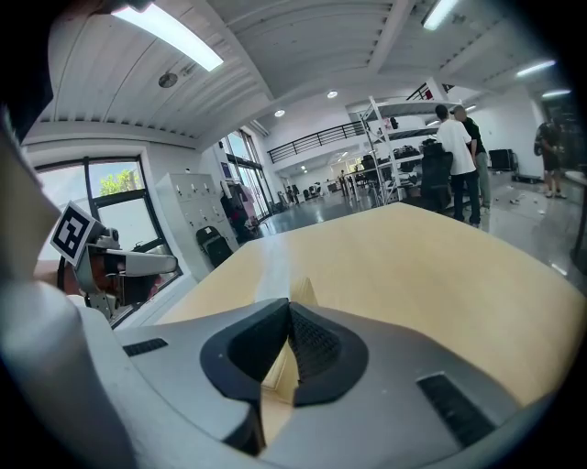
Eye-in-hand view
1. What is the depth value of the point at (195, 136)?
6.8 feet.
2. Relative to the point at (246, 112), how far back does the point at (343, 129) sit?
7.3 feet.
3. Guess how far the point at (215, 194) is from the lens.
7.0 feet.
